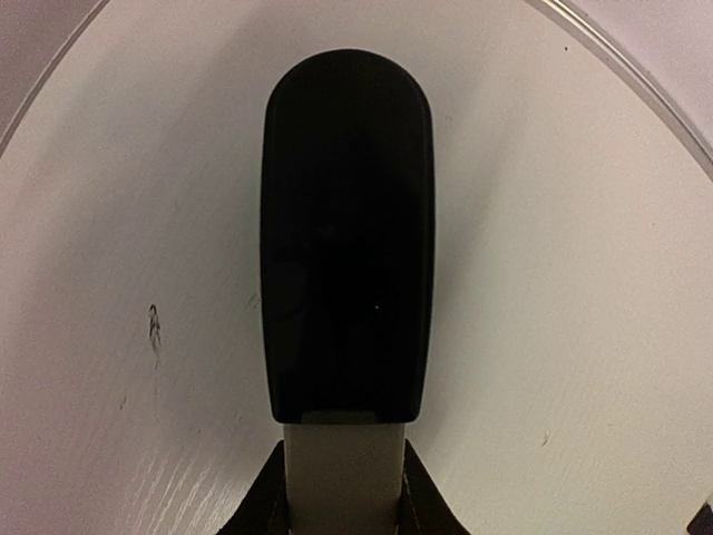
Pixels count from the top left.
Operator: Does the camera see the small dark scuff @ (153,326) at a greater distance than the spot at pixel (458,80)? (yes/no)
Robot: no
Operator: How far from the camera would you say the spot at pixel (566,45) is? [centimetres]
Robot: ~14 centimetres
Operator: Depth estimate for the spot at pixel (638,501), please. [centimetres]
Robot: ~13 centimetres
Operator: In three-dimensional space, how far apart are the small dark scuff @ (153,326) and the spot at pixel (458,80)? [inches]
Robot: ~6 inches
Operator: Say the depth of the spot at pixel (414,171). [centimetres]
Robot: ~6 centimetres
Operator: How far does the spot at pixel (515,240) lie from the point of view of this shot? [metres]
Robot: ~0.13 metres
